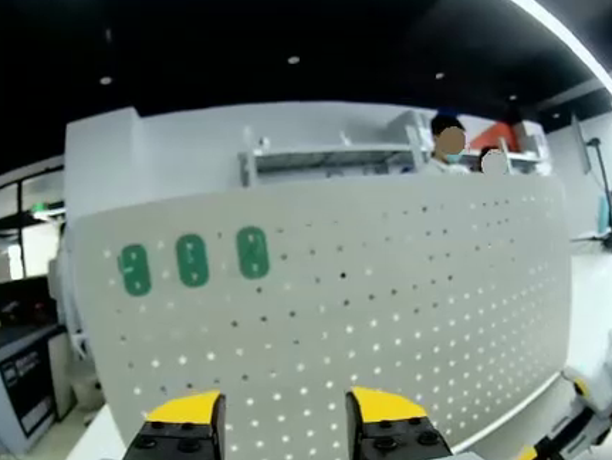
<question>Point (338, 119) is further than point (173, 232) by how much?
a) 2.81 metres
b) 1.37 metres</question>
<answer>a</answer>
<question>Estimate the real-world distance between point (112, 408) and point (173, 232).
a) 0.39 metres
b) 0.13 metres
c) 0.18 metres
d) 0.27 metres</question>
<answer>c</answer>
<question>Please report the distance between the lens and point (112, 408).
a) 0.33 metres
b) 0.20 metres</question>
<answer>b</answer>
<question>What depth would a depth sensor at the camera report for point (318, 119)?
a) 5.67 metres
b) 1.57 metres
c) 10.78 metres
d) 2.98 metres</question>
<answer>d</answer>
